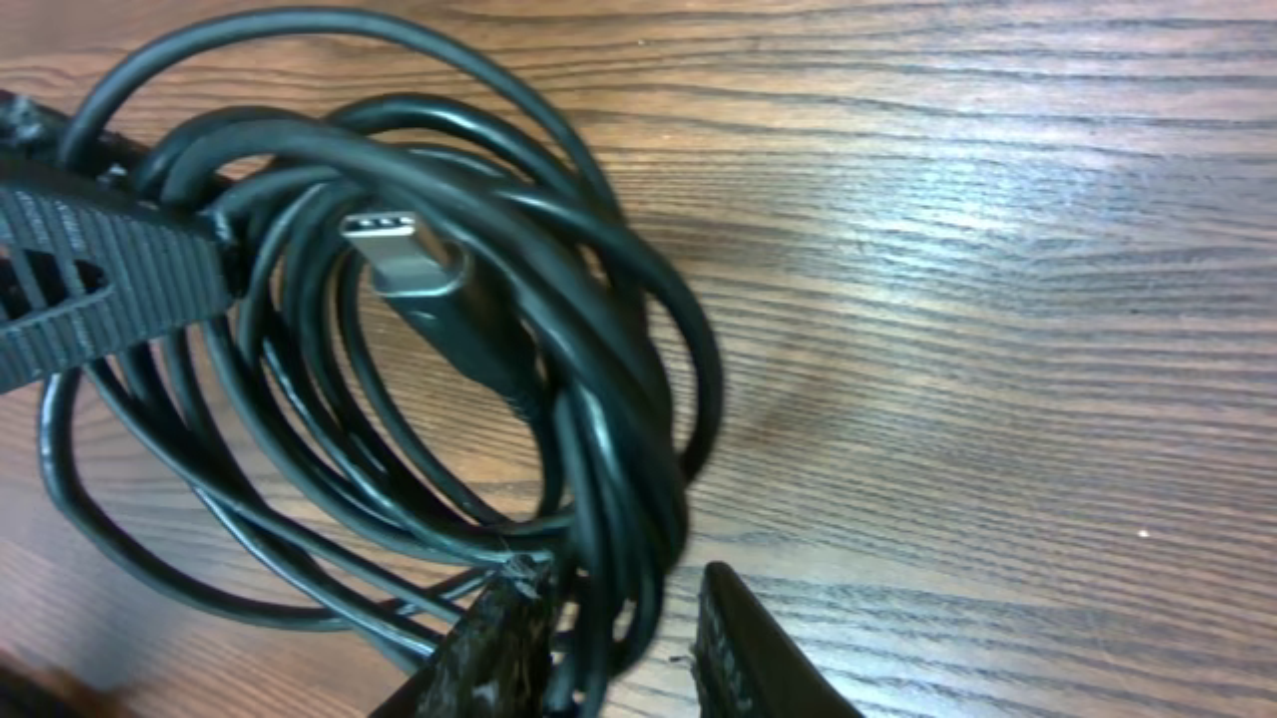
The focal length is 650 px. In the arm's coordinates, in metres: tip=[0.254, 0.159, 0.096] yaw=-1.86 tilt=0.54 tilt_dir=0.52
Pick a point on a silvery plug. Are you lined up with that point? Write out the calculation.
Silvery plug: at (402, 248)
Going straight down, the gripper lands at: (650, 575)
Offset right in the image ≈ -0.018 m
Offset up in the image ≈ 0.048 m
Image right, in the arm's axes = (cos(yaw), sin(yaw)) = (cos(-1.86), sin(-1.86)) = (-0.285, -0.958)
Image up, in the arm's axes = (-sin(yaw), cos(yaw)) = (0.958, -0.285)
Move = offset right × image right + offset up × image up = -0.018 × (-0.285, -0.958) + 0.048 × (0.958, -0.285) = (0.051, 0.004) m
Target = tip + move = (0.254, 0.159) + (0.051, 0.004) = (0.305, 0.163) m
Distance to move = √(0.051² + 0.004²) = 0.051 m
Lined up (within 0.02 m)? 0.051 ≥ 0.02, so no
